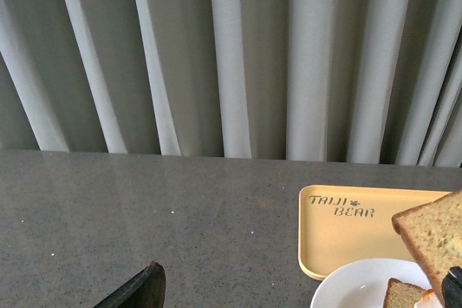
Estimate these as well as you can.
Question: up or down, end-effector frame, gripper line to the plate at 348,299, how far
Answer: 216 millimetres down

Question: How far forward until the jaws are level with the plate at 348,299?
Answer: 201 millimetres

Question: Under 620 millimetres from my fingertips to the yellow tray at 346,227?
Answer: yes

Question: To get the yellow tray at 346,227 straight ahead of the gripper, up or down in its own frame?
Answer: down

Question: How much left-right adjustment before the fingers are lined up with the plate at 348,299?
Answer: 79 millimetres to the right

